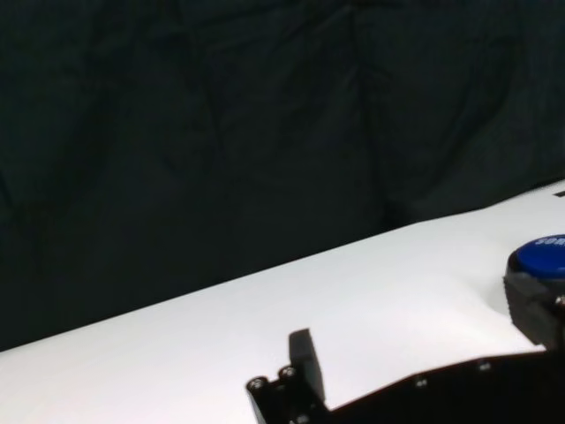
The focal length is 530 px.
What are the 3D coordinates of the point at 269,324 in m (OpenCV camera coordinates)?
(-0.017, 0.091, 0.469)

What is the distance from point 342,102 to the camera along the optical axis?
56.9 cm

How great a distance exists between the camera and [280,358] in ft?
1.344

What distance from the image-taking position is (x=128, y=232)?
541 millimetres

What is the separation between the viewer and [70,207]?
51.8 centimetres

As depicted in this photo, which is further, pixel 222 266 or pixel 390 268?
pixel 222 266

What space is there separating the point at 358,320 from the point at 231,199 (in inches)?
7.82

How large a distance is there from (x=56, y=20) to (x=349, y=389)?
1.290 ft

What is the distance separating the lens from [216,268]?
0.582 meters

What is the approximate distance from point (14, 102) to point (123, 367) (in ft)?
0.834

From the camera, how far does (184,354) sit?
45.5 cm

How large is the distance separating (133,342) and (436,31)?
43.4 centimetres

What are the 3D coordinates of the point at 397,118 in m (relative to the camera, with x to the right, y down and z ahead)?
(0.120, -0.114, 0.587)

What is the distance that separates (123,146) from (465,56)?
365mm

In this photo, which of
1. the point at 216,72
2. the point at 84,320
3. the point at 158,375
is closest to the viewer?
the point at 158,375

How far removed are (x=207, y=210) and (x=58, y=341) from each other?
0.200 meters

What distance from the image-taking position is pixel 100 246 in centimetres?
53.8

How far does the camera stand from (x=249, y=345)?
0.440m

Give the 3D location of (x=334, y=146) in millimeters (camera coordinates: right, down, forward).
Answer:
(50, -82, 577)

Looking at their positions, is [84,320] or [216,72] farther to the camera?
[84,320]

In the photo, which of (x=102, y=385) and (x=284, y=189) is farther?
(x=284, y=189)

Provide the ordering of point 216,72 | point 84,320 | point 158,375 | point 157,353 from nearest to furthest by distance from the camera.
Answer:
1. point 158,375
2. point 157,353
3. point 216,72
4. point 84,320

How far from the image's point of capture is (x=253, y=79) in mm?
522
